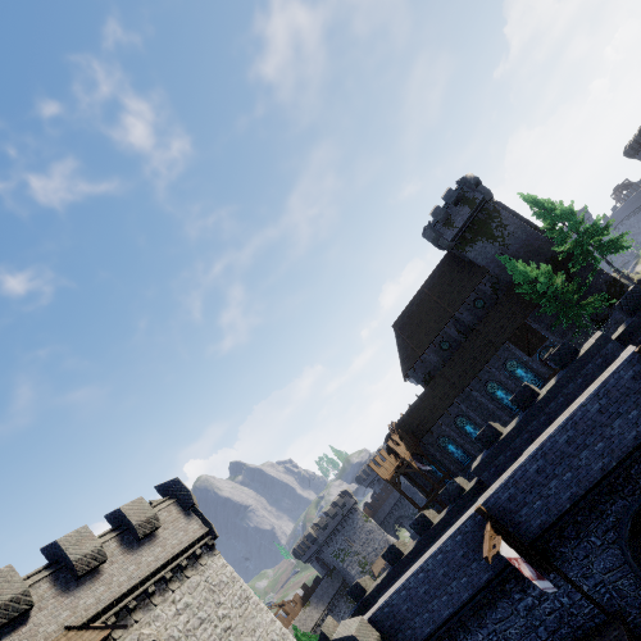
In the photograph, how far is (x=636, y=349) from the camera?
1622 centimetres

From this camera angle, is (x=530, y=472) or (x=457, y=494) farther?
(x=457, y=494)

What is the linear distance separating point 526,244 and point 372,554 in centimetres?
5457

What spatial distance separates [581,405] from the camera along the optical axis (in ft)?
56.2

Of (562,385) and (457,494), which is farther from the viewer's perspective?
(457,494)

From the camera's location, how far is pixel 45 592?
15512mm

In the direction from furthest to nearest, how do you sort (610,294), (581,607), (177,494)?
(610,294)
(177,494)
(581,607)

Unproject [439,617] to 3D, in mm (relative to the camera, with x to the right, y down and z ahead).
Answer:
(6060, 15082, 19816)

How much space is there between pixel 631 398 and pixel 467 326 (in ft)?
97.4

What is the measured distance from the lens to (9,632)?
13989mm

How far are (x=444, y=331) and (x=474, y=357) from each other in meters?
5.14

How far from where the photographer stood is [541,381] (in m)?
40.0

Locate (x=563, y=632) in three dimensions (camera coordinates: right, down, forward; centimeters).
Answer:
(1134, 1454, 1791)

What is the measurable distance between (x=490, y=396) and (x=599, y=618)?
25755mm

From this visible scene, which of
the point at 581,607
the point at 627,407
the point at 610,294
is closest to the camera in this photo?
the point at 627,407

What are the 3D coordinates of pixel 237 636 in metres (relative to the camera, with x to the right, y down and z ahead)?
(-3.76, 14.56, 18.25)

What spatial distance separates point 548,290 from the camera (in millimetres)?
37016

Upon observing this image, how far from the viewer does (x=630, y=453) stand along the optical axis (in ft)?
53.8

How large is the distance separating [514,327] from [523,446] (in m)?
21.9

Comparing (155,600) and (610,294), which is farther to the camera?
(610,294)

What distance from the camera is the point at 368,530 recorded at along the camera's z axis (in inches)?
2729

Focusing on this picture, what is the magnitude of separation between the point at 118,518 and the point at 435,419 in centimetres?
3321

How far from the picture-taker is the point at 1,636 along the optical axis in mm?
13799
